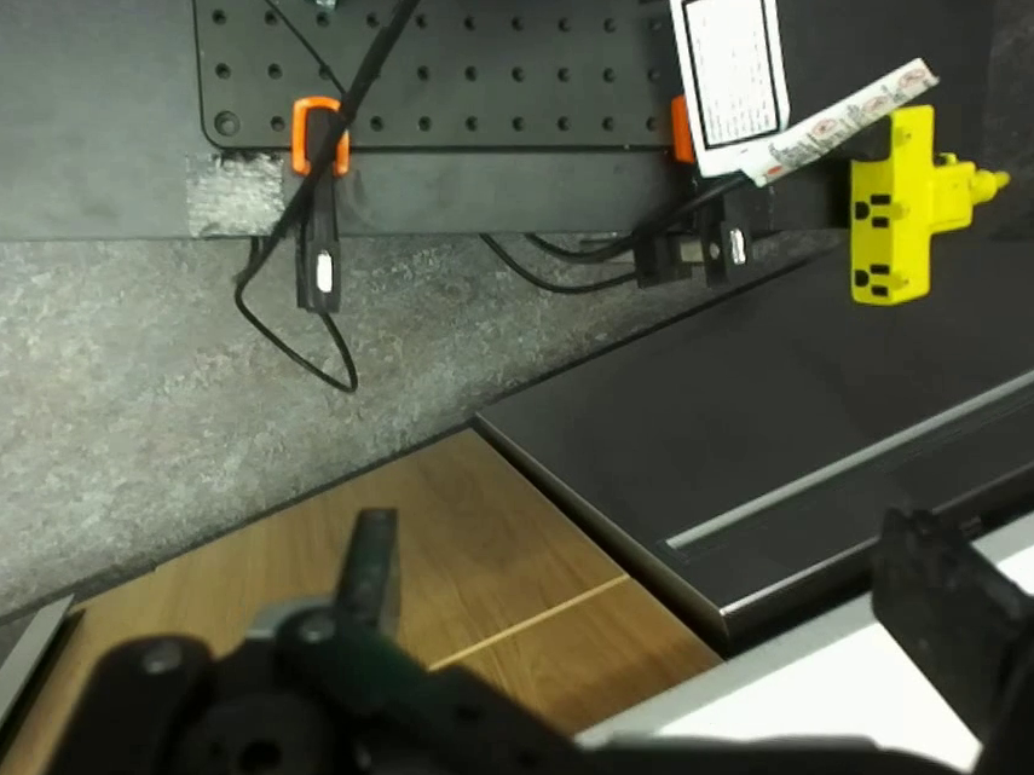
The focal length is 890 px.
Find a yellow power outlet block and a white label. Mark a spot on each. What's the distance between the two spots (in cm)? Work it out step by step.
Yellow power outlet block: at (918, 195), depth ≈ 49.4 cm
White label: at (778, 155), depth ≈ 44.9 cm
Offset across the image ≈ 9.4 cm
Depth offset = 49.4 - 44.9 = 4.5 cm
Total distance = √(offset across the image² + depth offset²) = √(9.4² + 4.5²) = 10.4 cm
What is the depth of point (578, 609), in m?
0.63
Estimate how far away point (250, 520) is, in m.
1.28
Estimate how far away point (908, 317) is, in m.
0.86
